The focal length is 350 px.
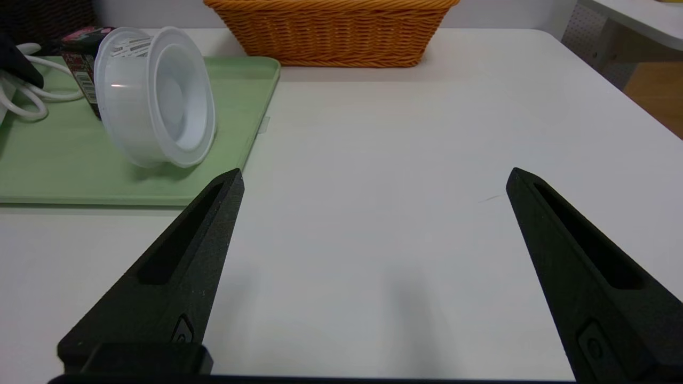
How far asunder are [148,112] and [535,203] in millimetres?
234

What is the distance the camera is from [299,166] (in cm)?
30.0

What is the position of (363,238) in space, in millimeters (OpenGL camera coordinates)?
(13, -31, -240)

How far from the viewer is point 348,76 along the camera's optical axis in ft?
1.43

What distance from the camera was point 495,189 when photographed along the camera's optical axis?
10.94 inches

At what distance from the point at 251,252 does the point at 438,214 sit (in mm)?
137

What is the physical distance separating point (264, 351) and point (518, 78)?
423 mm

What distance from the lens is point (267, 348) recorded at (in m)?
0.18

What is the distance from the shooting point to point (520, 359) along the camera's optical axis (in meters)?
0.18

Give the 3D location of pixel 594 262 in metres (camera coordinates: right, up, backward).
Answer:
(0.060, -0.016, -0.082)

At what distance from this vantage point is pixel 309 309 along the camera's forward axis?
0.20 m

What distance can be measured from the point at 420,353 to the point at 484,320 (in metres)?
0.04

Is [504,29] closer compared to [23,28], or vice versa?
[23,28]

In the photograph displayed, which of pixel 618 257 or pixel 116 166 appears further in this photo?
pixel 116 166

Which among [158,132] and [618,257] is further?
[158,132]

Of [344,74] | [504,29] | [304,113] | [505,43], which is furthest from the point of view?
[504,29]

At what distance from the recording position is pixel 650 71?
1.81 metres

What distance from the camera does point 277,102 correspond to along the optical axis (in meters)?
0.39

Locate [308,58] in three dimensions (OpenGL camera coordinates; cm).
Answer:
(-4.7, 17.6, -44.7)

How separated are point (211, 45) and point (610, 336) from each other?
1.879ft

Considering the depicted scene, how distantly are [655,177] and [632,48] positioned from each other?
651 millimetres

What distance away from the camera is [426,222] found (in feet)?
0.82

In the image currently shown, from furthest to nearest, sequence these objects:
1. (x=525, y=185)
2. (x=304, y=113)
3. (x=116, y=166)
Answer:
(x=304, y=113) → (x=116, y=166) → (x=525, y=185)
